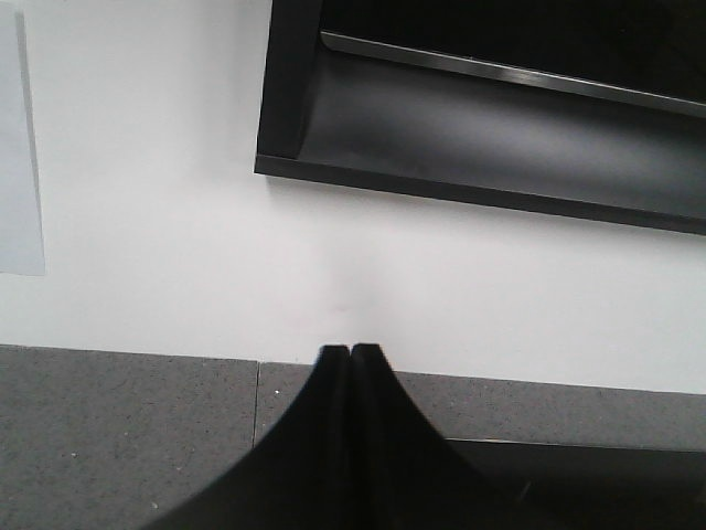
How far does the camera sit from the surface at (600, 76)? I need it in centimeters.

Roughly 48 cm.

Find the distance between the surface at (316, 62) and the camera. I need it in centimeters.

Approximately 45 cm.

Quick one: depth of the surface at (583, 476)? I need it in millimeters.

It's about 647 mm away.

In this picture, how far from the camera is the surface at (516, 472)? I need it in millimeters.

About 637 mm from the camera.

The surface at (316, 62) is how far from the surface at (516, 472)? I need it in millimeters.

About 498 mm apart.

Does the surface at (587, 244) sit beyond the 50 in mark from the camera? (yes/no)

No.

